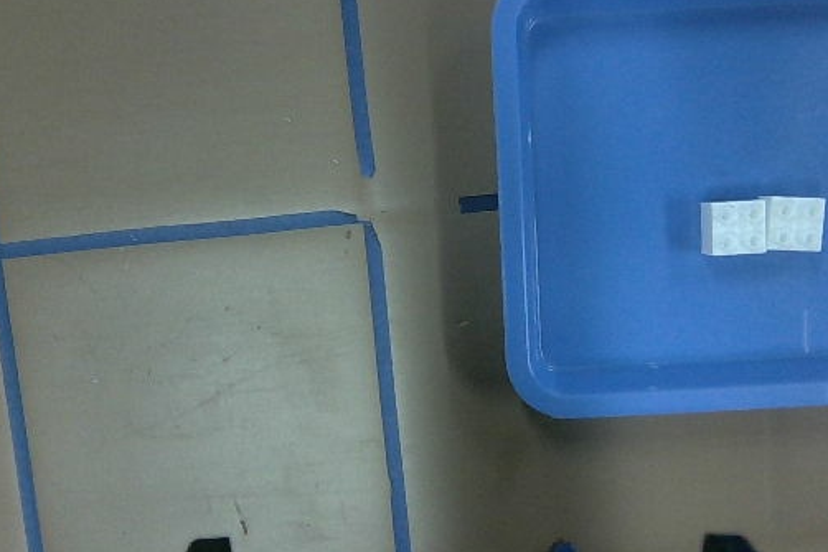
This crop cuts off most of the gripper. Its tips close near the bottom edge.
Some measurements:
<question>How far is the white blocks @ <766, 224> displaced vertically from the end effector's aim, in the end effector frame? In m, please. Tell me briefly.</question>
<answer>Estimate: 0.05 m up.</answer>
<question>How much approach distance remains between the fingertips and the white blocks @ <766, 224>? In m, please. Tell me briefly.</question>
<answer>0.30 m in the pointing direction.</answer>
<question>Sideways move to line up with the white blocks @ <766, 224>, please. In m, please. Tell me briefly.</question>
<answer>Just about 0.20 m to the right.</answer>
